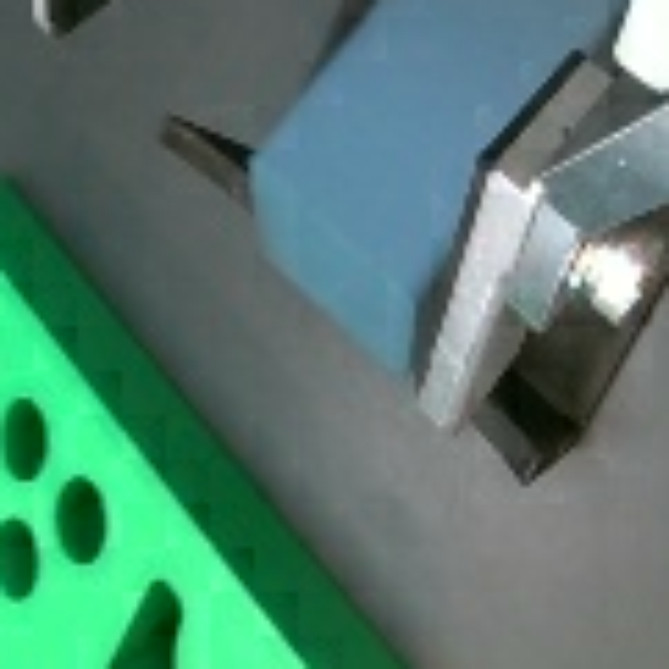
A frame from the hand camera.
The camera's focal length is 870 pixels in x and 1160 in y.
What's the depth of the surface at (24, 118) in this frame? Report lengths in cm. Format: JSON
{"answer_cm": 35.2}
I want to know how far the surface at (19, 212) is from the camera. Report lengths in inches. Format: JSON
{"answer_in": 13.4}
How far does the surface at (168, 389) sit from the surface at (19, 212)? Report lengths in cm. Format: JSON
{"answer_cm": 8.9}
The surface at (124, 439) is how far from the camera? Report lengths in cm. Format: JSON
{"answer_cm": 27.4}
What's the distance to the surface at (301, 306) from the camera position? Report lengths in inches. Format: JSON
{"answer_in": 12.0}
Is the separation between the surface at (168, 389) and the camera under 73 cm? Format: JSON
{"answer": true}
